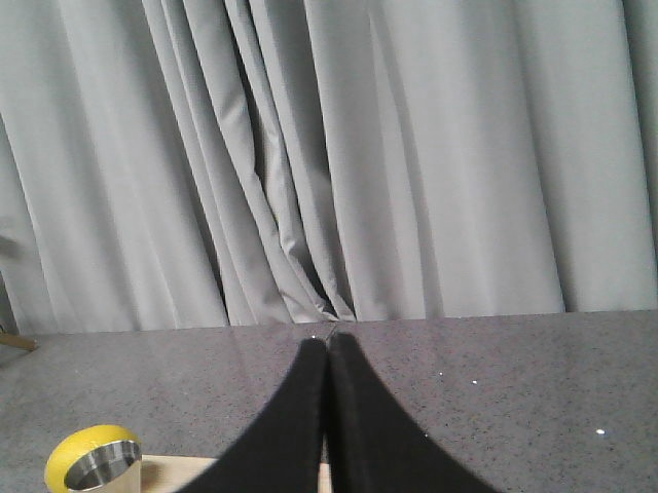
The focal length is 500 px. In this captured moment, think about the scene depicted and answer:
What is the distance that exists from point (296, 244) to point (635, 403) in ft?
1.48

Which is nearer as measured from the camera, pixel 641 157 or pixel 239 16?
pixel 641 157

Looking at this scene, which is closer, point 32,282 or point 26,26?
point 26,26

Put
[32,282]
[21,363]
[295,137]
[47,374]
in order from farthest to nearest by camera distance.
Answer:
[32,282]
[21,363]
[47,374]
[295,137]

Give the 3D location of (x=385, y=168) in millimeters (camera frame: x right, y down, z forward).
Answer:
(74, -96, 717)

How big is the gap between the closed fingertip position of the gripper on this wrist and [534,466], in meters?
0.38

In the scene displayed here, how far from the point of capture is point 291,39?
684 mm

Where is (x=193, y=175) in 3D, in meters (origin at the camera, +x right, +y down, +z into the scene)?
(-0.230, -0.100, 0.831)

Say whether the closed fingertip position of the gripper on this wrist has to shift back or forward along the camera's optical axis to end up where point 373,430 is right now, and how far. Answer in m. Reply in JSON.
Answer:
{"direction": "back", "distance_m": 0.042}

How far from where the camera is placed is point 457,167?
668mm

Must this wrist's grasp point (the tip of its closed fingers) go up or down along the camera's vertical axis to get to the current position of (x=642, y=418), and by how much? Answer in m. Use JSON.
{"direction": "down", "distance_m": 0.129}

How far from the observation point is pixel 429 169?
0.69 metres

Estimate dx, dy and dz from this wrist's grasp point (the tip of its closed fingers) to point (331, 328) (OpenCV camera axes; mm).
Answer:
(-3, 108, 644)

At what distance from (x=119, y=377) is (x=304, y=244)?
0.34 meters

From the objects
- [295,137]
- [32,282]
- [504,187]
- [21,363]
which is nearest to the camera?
[504,187]

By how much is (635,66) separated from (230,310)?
0.67m

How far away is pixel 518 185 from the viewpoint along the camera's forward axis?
2.092ft

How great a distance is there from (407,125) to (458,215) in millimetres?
142

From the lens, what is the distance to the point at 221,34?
71.3 centimetres

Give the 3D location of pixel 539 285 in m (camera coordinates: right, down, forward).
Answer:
(0.271, 0.065, 0.665)

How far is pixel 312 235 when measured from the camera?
2.407 ft

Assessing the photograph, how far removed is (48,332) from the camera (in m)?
1.00

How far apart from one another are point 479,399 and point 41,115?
0.81 m

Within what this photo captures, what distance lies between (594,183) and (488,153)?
12.9 cm

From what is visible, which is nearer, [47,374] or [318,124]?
[318,124]

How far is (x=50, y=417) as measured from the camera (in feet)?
2.20

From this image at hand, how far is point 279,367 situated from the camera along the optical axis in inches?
26.63
